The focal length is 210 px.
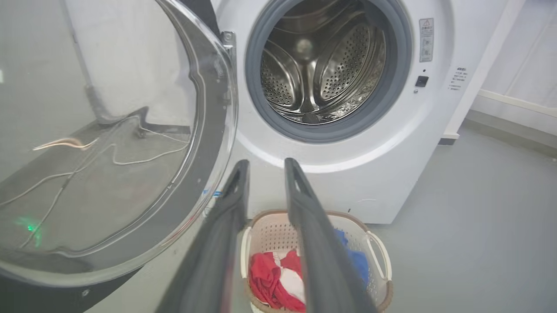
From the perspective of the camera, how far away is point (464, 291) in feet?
1.78

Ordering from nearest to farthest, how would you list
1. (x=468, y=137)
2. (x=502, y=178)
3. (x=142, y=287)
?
(x=142, y=287)
(x=502, y=178)
(x=468, y=137)

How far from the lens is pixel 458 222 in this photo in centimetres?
73.7

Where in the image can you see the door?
(204, 144)

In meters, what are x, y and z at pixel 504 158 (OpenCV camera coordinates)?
(1.275, 0.046, 1.114)

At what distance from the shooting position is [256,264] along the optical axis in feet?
1.41

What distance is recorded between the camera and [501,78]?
4.414 feet

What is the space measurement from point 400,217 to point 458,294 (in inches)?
10.43

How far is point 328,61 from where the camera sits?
2.566 ft

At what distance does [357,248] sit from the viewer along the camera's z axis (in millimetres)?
526

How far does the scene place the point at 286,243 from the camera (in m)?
0.58

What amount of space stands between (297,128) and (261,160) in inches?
4.74

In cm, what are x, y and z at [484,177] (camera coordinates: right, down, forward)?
(99.4, 12.8, 96.5)

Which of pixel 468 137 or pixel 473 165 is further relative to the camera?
pixel 468 137

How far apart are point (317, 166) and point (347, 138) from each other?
0.11m

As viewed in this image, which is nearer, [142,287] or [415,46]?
[415,46]

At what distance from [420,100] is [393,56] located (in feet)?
0.40

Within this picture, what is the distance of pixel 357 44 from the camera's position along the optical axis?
0.75 meters
